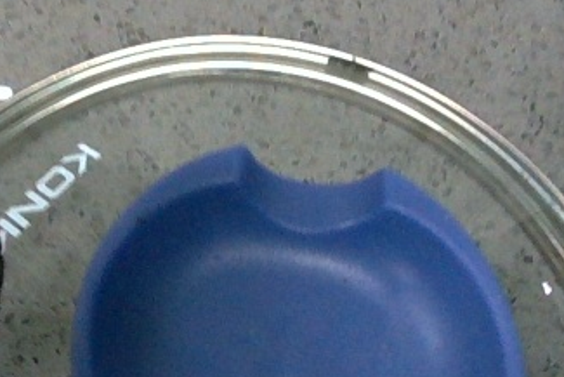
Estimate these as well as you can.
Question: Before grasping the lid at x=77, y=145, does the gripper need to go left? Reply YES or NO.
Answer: YES

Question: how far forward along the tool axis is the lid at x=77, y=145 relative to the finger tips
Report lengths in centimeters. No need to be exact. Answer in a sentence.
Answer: Along the gripper's pointing direction, the lid at x=77, y=145 lies ahead of the fingertips by 6 cm.

